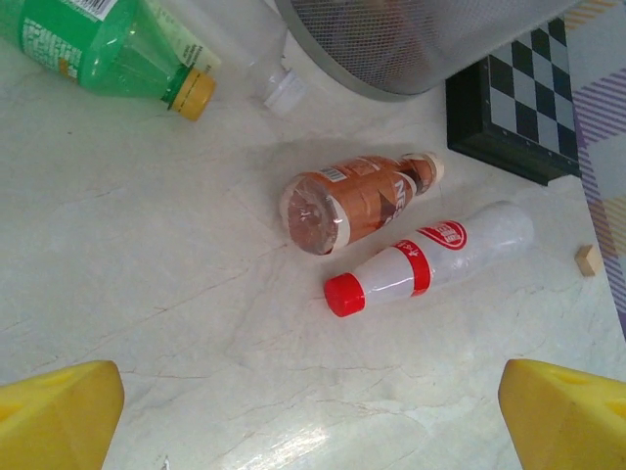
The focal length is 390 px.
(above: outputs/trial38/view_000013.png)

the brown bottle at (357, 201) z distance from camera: 25 cm.
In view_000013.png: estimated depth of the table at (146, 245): 24 cm.
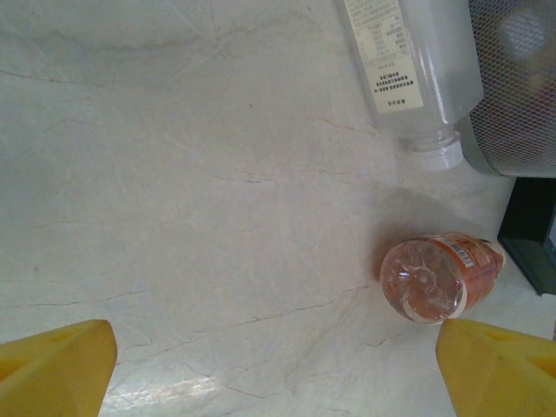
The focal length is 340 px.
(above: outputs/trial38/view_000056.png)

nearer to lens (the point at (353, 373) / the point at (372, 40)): The point at (372, 40).
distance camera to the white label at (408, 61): 19 cm.
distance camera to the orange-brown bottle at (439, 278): 21 cm.
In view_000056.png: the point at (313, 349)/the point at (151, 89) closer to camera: The point at (151, 89).
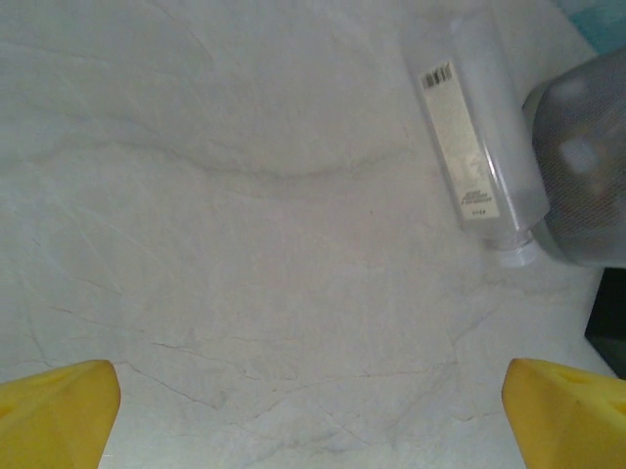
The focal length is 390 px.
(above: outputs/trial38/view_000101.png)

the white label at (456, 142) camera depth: 30 cm.
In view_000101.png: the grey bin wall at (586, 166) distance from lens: 33 cm.
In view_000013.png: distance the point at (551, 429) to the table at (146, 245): 22 cm.
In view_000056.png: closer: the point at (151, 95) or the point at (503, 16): The point at (151, 95).
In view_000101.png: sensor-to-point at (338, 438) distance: 27 cm.
